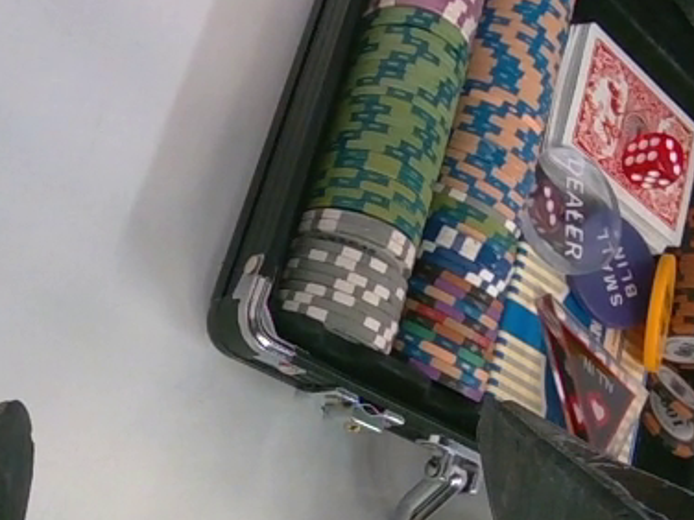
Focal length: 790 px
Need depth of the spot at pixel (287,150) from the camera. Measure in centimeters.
24.4 centimeters
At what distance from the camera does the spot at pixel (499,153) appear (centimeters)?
27.9 centimeters
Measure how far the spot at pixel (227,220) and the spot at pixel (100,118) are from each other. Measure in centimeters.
5.1 centimeters
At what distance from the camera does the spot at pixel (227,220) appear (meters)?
0.257 meters
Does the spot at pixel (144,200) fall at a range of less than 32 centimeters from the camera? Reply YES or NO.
YES
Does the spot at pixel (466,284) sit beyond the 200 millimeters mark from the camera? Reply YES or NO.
YES
